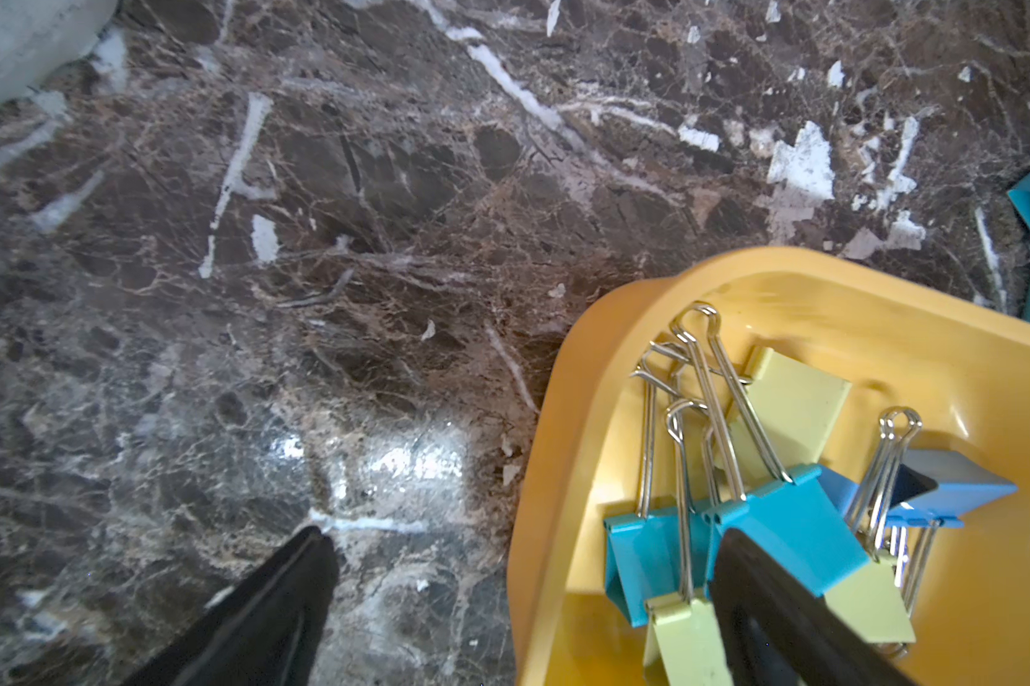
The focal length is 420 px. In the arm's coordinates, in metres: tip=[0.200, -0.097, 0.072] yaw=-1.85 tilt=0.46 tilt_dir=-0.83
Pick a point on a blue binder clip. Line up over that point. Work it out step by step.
Blue binder clip: at (783, 514)
Going straight down, the gripper lands at: (523, 548)
Gap right in the picture ≈ 0.094 m
Gap up in the picture ≈ -0.017 m, after correcting for the viewing angle (in raw pixels, the point is above the landing spot)
Picture right, in the arm's axes = (cos(yaw), sin(yaw)) = (cos(-1.85), sin(-1.85)) = (-0.276, -0.961)
Picture up, in the arm's axes = (-sin(yaw), cos(yaw)) = (0.961, -0.276)
Move = gap right × picture right + gap up × picture up = 0.094 × (-0.276, -0.961) + (-0.017) × (0.961, -0.276) = (-0.042, -0.086) m
Target = tip + move = (0.200, -0.097) + (-0.042, -0.086) = (0.158, -0.183) m
Length of the move = √((-0.042)² + (-0.086)²) = 0.096 m
Lined up to begin with (within 0.02 m)? 0.096 ≥ 0.02, so no
